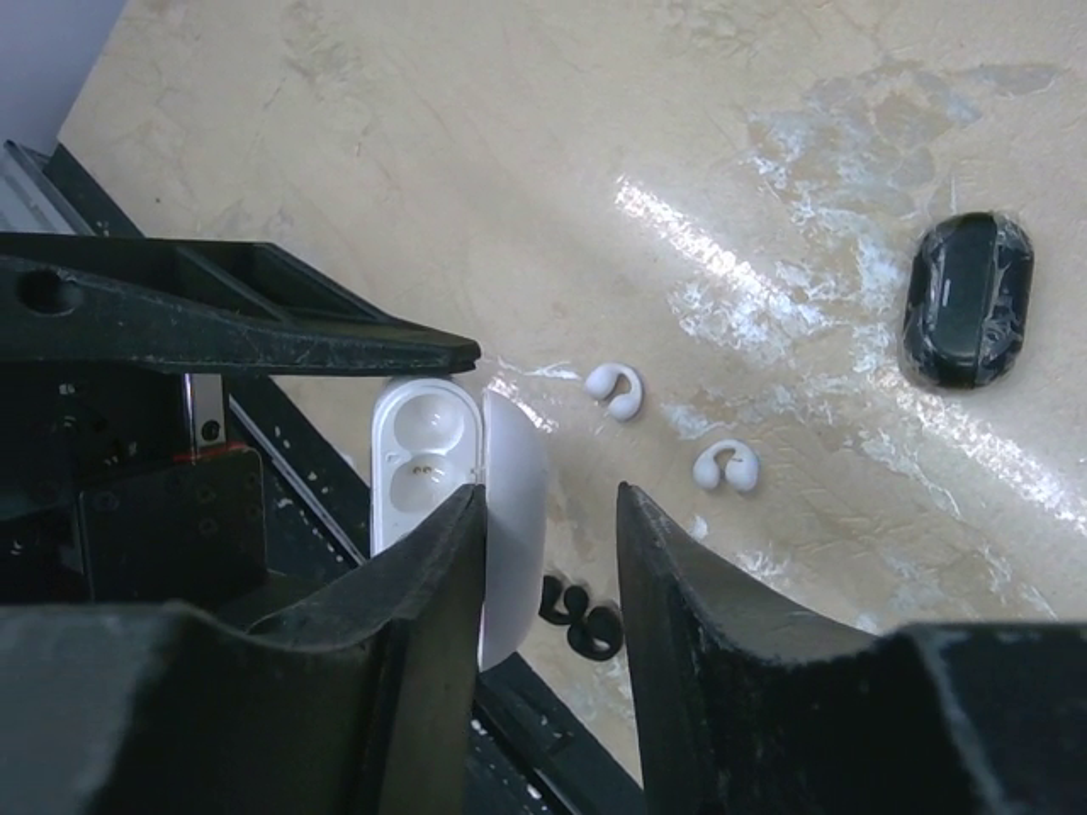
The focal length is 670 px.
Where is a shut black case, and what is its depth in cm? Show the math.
Pixel: (965, 299)
Edge pixels: (956, 387), (979, 212)
Apparent size = sqrt((979 - 956)**2 + (387 - 212)**2) = 177 px
Physical size ~ 6.5 cm
Depth = focal length * physical size / apparent size = 670 * 6.5 / 177 = 24.6 cm
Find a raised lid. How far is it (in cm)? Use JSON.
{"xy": [515, 544], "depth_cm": 13.9}
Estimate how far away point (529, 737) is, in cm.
32.3
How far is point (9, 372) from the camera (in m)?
0.14
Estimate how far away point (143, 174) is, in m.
0.48
